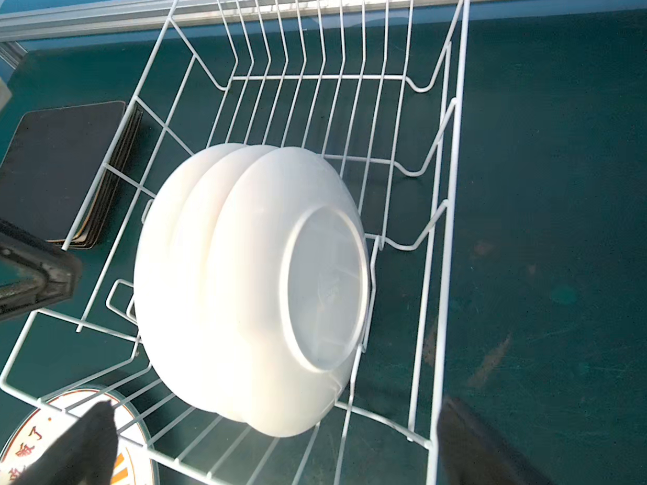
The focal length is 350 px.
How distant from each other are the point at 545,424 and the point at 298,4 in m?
0.46

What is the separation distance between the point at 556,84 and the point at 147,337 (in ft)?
1.51

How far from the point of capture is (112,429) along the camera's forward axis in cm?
8.8

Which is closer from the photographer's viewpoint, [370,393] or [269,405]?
[269,405]

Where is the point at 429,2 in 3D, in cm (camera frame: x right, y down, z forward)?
(11.1, -24.4, 38.6)

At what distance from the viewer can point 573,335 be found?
335mm

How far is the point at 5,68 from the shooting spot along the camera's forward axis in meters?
0.60

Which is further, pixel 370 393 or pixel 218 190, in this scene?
pixel 370 393

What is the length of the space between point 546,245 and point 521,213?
0.113 ft

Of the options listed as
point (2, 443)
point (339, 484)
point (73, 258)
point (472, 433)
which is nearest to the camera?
point (472, 433)

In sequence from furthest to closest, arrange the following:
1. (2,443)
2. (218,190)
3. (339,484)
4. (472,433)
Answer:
(2,443)
(339,484)
(218,190)
(472,433)

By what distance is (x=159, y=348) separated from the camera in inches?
8.12

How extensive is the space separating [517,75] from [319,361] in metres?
0.38

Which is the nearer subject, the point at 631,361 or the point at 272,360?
the point at 272,360

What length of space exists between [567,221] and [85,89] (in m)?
0.70

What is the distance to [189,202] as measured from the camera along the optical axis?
0.21 meters

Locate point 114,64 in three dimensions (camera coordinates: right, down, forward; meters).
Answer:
(-0.366, -0.292, 0.545)

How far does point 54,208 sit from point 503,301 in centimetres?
52.0

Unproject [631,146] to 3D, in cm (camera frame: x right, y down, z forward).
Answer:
(28.6, -8.8, 38.0)

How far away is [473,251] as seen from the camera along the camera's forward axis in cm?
36.7

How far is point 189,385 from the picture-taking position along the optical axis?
213 millimetres

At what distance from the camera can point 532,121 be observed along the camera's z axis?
402 millimetres

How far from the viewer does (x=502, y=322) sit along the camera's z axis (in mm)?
344
